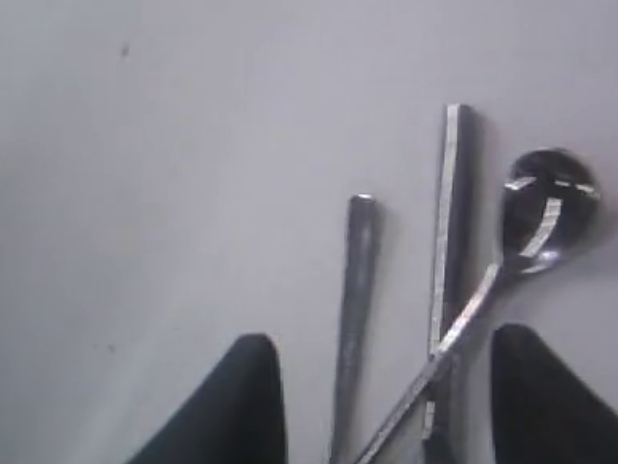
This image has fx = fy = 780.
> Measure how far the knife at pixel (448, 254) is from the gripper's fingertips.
about 6.4 inches
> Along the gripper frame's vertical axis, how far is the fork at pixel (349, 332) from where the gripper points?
down 2.6 inches
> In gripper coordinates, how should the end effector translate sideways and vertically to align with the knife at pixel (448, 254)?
right 1.2 inches and down 1.4 inches
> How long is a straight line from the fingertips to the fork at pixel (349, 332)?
about 6.6 inches
